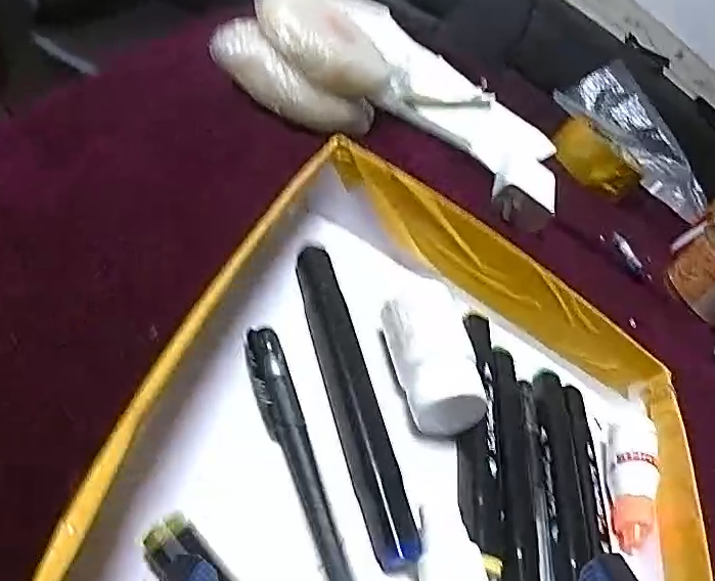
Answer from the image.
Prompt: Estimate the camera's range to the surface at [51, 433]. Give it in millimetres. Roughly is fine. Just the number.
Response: 166

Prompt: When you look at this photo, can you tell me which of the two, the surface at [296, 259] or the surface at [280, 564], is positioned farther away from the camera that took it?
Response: surface at [296, 259]

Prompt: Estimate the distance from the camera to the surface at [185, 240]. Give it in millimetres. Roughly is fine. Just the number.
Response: 255

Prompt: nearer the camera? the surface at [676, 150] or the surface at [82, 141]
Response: surface at [82, 141]

